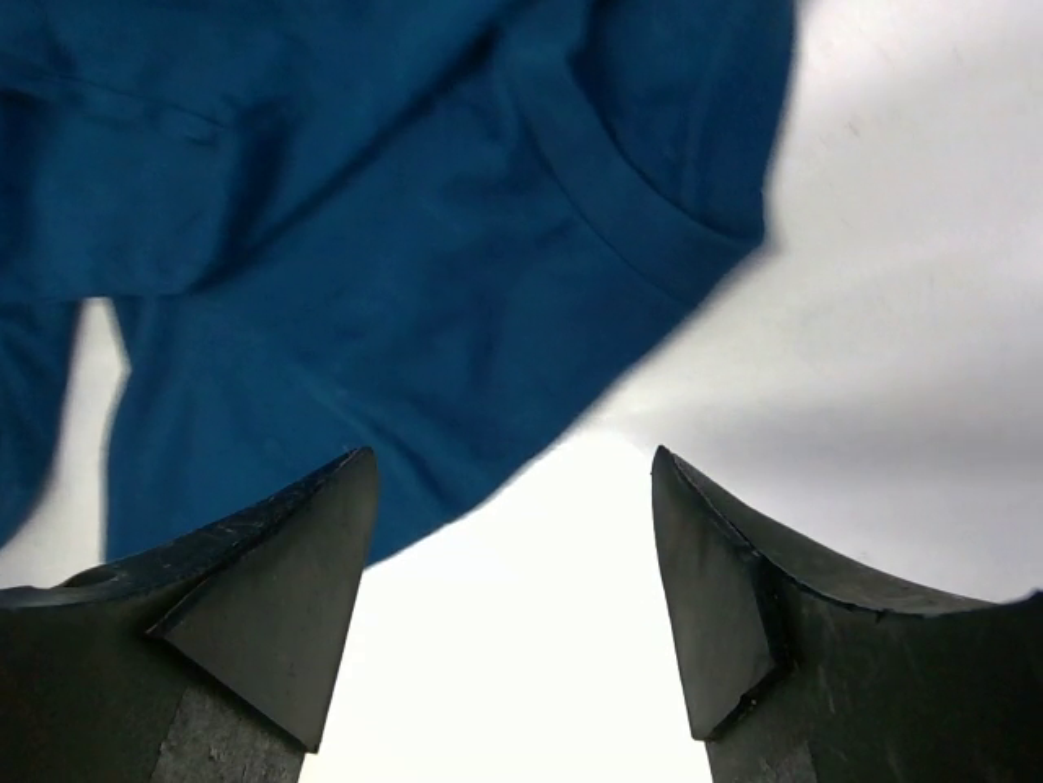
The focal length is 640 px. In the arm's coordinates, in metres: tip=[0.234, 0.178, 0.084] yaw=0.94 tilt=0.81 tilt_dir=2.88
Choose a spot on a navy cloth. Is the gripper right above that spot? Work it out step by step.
Navy cloth: at (396, 227)
Spot straight below the gripper: (601, 413)
Gap right in the image ≈ -0.076 m
Gap up in the image ≈ 0.066 m
Image right, in the arm's axes = (cos(yaw), sin(yaw)) = (cos(0.94), sin(0.94)) = (0.590, 0.808)
Image up, in the arm's axes = (-sin(yaw), cos(yaw)) = (-0.808, 0.590)
Move = gap right × image right + gap up × image up = -0.076 × (0.590, 0.808) + 0.066 × (-0.808, 0.590) = (-0.098, -0.022) m
New position = tip + move = (0.234, 0.178) + (-0.098, -0.022) = (0.136, 0.156) m
Length of the move = √((-0.098)² + (-0.022)²) = 0.100 m
Lined up (within 0.02 m)? 0.100 ≥ 0.02, so no
